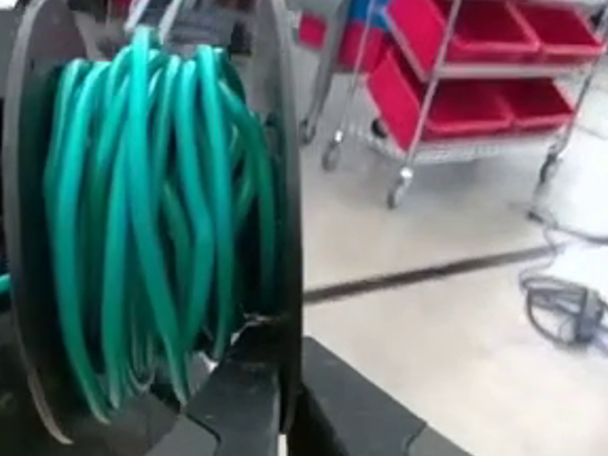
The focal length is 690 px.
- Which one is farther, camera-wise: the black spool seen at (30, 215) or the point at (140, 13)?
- The point at (140, 13) is farther.
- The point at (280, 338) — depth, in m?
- I'd say 0.096 m.
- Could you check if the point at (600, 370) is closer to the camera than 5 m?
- Yes
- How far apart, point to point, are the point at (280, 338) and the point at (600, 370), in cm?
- Estimated: 231.1 cm.
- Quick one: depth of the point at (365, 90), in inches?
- Depth: 131.9 in.
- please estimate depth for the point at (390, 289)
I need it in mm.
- The depth is 2357 mm.
